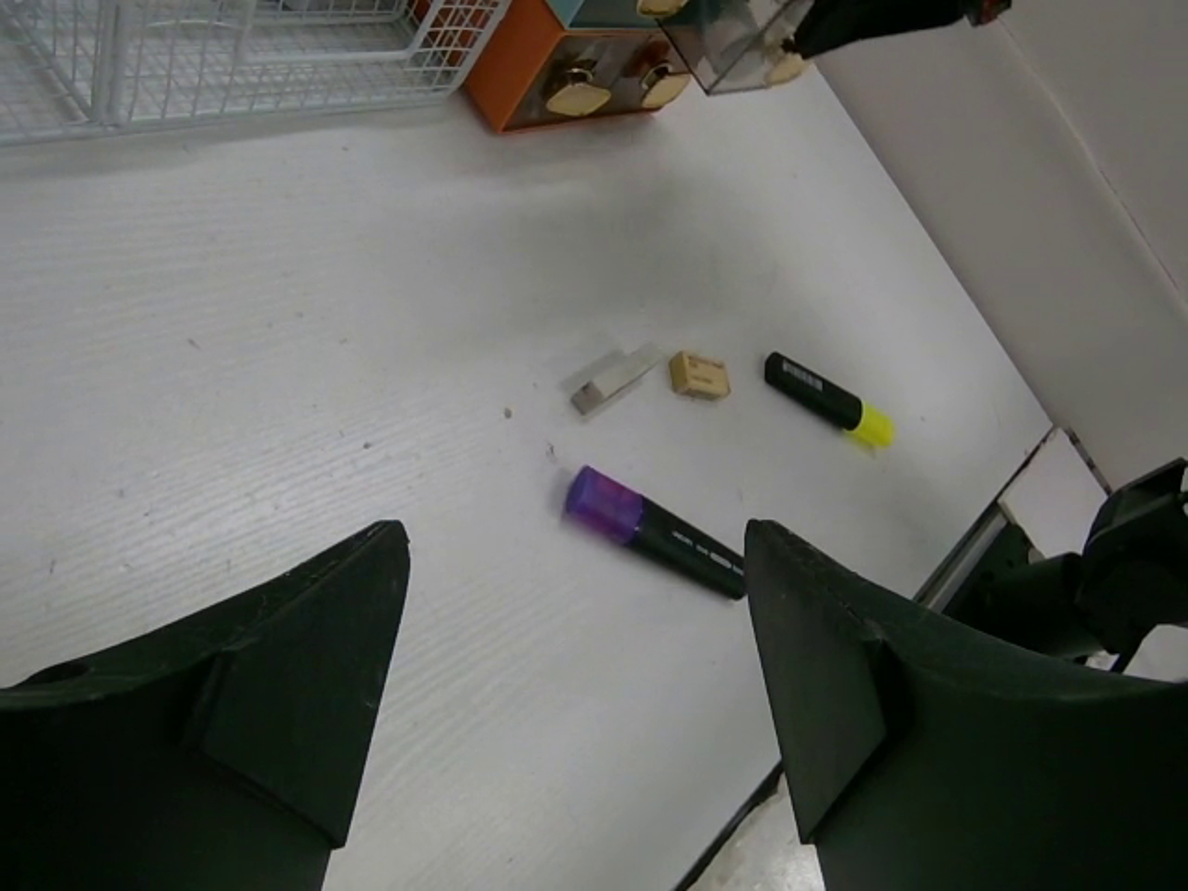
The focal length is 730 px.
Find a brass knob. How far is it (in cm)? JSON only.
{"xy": [576, 97], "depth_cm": 40.8}
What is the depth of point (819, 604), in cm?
9.7
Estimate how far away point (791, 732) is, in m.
0.113
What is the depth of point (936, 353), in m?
0.618
